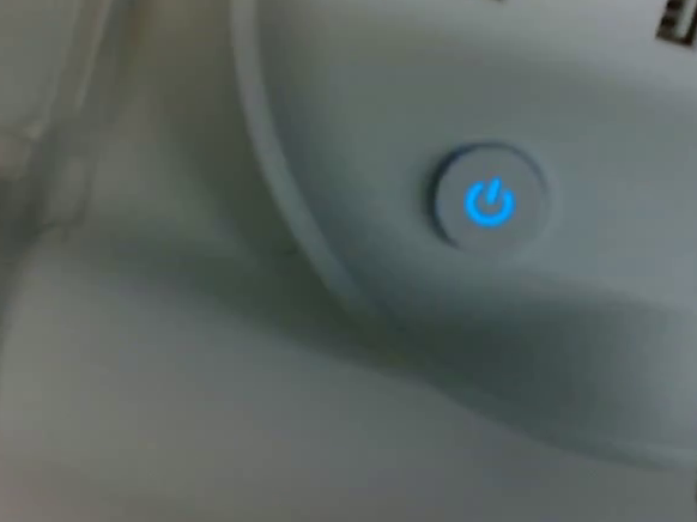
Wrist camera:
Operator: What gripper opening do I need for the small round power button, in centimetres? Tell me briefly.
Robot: 1.5 cm or so.
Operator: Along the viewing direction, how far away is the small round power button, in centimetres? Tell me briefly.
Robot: Somewhere near 14.7 cm.
